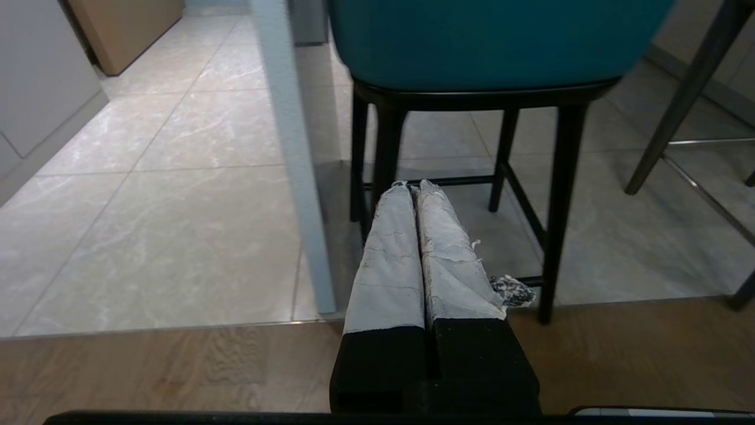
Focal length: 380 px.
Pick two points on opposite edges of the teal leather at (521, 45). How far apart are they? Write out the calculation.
Actual size ≈ 37.1 cm
Opposite edges: (335, 45), (647, 45)
Apparent size = 647 - 335 = 312 px
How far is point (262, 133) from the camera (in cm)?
147.5
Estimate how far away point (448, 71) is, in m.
0.428
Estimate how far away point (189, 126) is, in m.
1.531
